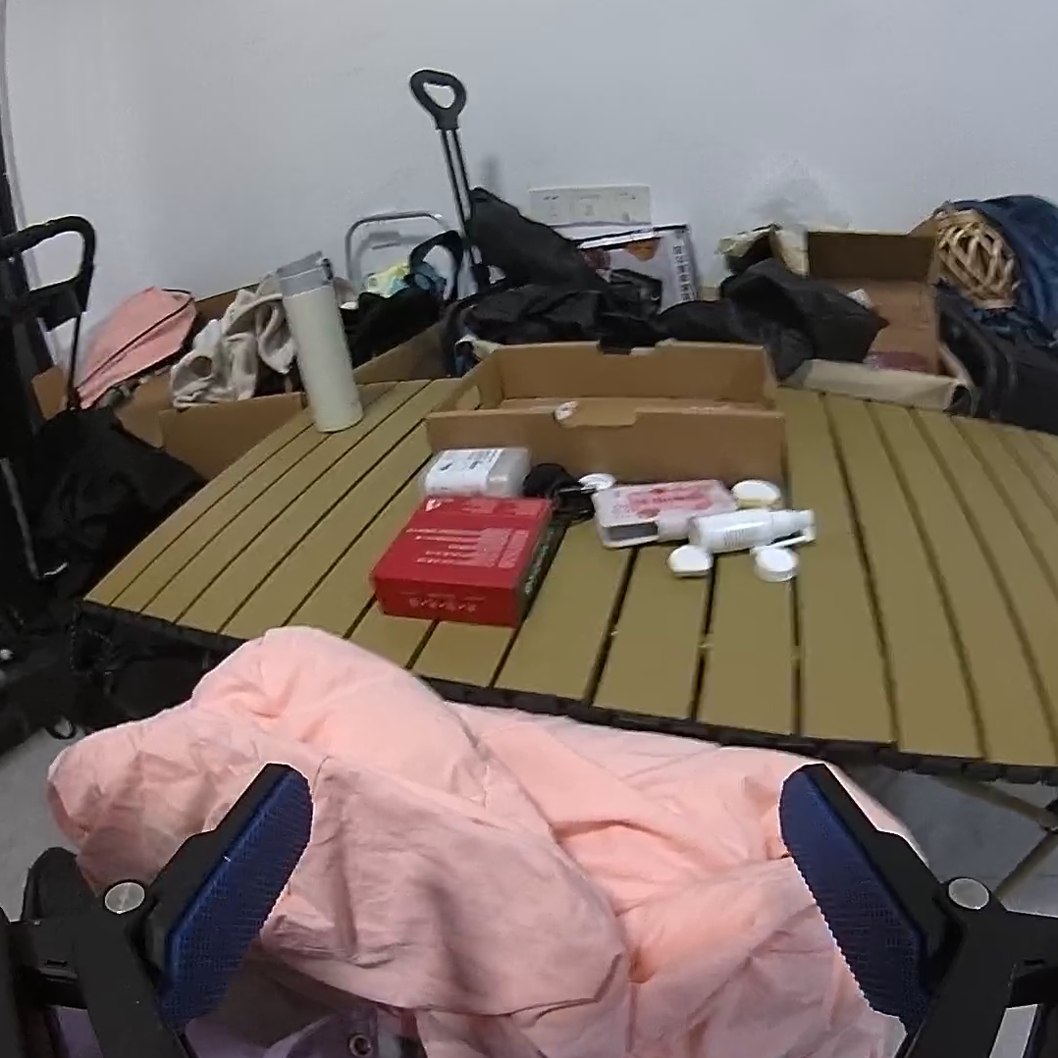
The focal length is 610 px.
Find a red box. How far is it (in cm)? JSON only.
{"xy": [464, 560], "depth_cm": 39.7}
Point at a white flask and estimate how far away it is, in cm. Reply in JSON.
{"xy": [322, 344], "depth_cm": 64.1}
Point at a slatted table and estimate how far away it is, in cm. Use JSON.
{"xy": [950, 619], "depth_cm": 34.9}
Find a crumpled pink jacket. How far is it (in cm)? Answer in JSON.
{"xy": [518, 874], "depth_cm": 16.7}
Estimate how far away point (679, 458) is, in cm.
48.6
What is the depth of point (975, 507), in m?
0.45
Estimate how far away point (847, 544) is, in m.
0.43
